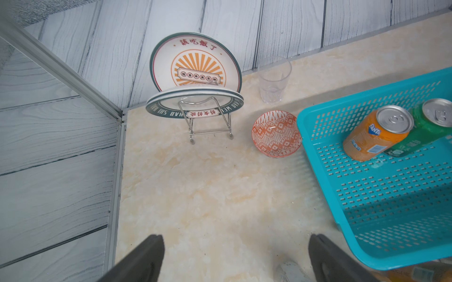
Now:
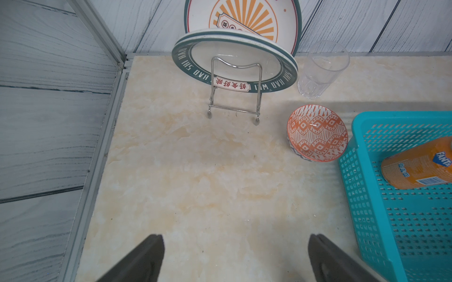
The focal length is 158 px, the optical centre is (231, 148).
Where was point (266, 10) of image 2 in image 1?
[209, 57]
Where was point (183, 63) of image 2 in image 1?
[159, 112]
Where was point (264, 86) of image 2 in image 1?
[228, 108]
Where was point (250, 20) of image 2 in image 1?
[200, 66]
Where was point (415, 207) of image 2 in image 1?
[381, 173]
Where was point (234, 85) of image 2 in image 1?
[206, 113]
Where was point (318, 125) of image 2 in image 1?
[281, 125]
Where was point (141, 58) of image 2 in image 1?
[133, 111]
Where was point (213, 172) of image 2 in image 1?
[203, 187]
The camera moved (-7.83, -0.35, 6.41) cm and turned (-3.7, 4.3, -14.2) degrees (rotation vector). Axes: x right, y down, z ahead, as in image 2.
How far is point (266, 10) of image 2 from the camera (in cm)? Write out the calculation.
Same point in image 1: (209, 57)
Lens distortion: small, but non-square pixels can throw off triangulation
Estimated depth ≈ 24.8 cm
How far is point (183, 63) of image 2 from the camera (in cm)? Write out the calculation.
Same point in image 1: (159, 112)
Lens distortion: small, but non-square pixels can throw off triangulation
Estimated depth ≈ 26.7 cm
